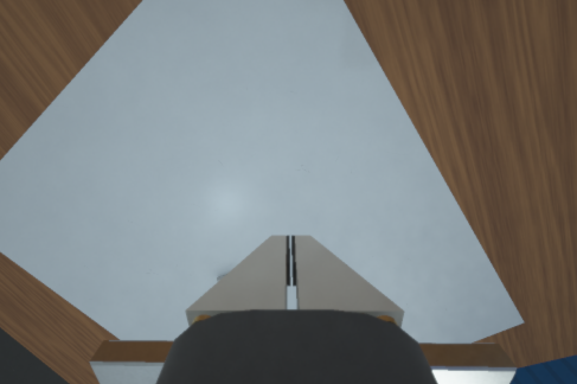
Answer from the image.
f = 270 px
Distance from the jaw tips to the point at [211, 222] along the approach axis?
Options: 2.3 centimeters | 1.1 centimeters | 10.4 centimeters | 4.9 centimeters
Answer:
10.4 centimeters
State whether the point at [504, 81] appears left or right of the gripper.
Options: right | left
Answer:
right
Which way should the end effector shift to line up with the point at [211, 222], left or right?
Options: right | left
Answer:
left
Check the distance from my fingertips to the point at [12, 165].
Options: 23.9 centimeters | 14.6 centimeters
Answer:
23.9 centimeters
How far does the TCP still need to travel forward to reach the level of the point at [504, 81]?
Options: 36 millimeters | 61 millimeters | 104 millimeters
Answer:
104 millimeters
